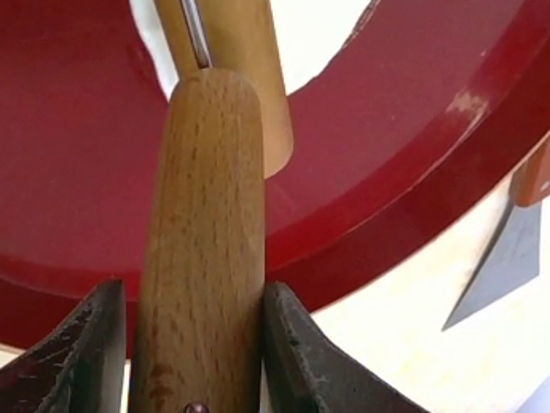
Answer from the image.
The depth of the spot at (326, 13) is 22 centimeters.
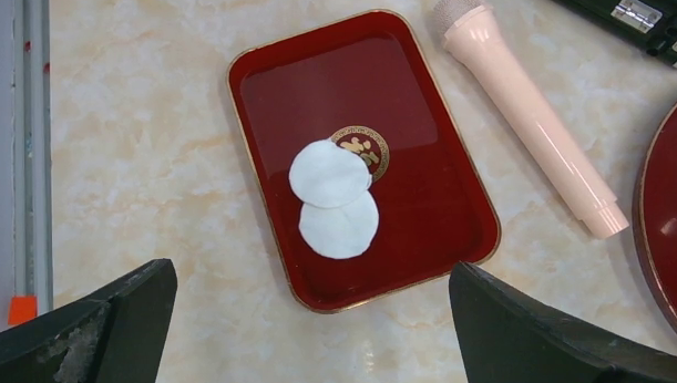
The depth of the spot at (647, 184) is 39 centimeters.
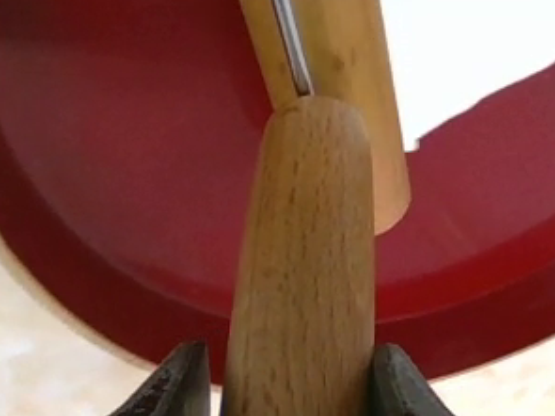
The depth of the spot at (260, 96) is 22 centimeters.
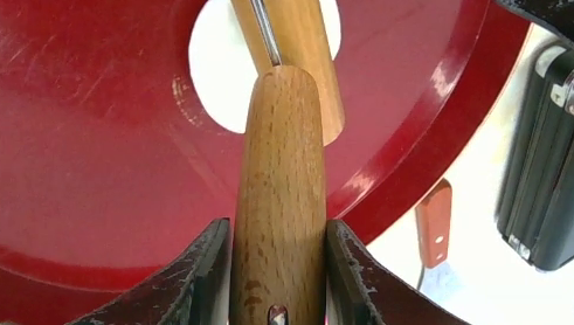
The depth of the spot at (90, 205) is 23 centimeters.
